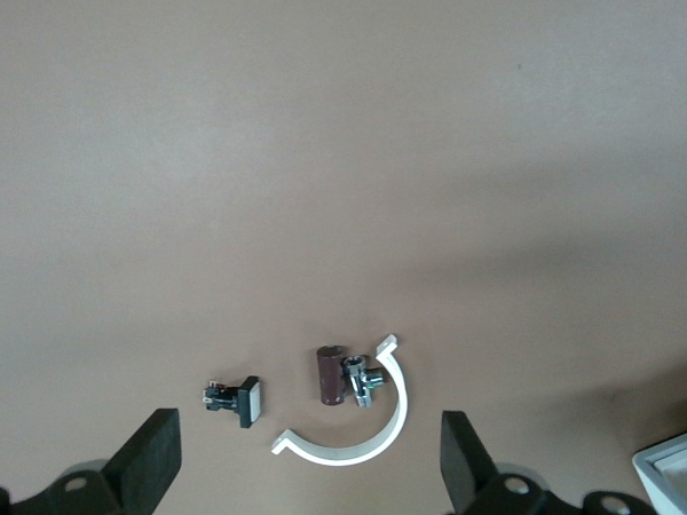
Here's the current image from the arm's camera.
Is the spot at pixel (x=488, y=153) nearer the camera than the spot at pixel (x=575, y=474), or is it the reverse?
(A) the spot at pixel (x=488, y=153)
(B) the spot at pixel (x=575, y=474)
A

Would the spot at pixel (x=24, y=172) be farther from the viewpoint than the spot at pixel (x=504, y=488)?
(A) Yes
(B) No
A

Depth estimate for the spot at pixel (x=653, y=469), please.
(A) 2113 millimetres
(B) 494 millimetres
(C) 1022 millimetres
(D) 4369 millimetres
B

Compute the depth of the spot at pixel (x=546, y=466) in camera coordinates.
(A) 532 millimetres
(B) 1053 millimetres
A

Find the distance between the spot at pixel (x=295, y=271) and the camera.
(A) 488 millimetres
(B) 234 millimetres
A

